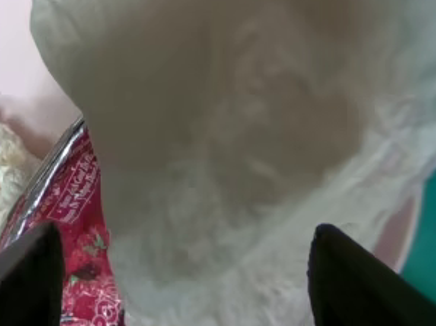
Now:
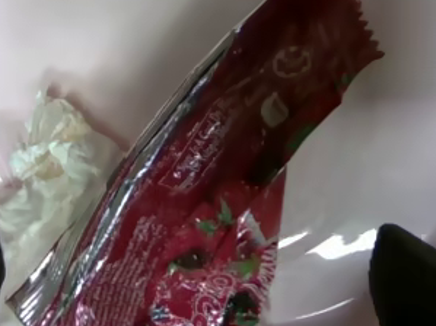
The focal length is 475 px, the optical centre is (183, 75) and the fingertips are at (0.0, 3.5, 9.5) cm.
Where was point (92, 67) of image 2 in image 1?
[33, 96]
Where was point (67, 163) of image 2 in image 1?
[3, 185]
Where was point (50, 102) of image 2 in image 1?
out of view
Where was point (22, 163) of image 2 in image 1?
out of view
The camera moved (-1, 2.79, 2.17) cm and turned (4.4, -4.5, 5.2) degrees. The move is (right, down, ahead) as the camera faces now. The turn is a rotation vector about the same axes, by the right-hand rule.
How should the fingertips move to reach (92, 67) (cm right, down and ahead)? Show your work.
Same point in image 1: (33, 96)
Lens distortion: small
Without the rotation = (33, 96) rotated by (-4.4, 4.5, -5.2) degrees = (76, 144)
Shift in y = 144 - 67 = 77 px
Pixels from centre = 144 - 75 = 69 px
Depth = (focal length * move down - pixels from centre * move ahead) / shift = (475 * 2.79 - 69 * 2.17) / 77 = (1325.25 - 149.73) / 77 = 1175.52 / 77 = 15.3 cm
Right of the camera = (x - centre x) * depth / focal length = (92 - 183) * 15.3 / 475 = -2.9 cm
Down from the camera = (y - centre y) * depth / focal length = (67 - 75) * 15.3 / 475 = -0.3 cm
From the fingertips = (right, down, depth) - fingertips = (-2.9, -0.3, 15.3) - (0.0, 3.5, 9.5) = (-2.9, -3.8, 5.8) cm
Between the fingers? no
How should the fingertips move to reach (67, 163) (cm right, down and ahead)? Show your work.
Same point in image 1: (3, 185)
Lens distortion: small
Without the rotation = (3, 185) rotated by (-4.4, 4.5, -5.2) degrees = (53, 235)
Shift in y = 235 - 163 = 72 px
Pixels from centre = 235 - 75 = 160 px
Depth = (focal length * move down - pixels from centre * move ahead) / shift = (475 * 2.79 - 160 * 2.17) / 72 = (1325.25 - 347.2) / 72 = 978.05 / 72 = 13.6 cm
Right of the camera = (x - centre x) * depth / focal length = (67 - 183) * 13.6 / 475 = -3.3 cm
Down from the camera = (y - centre y) * depth / focal length = (163 - 75) * 13.6 / 475 = 2.5 cm
From the fingertips = (right, down, depth) - fingertips = (-3.3, 2.5, 13.6) - (0.0, 3.5, 9.5) = (-3.3, -1.0, 4.1) cm
Between the fingers? no
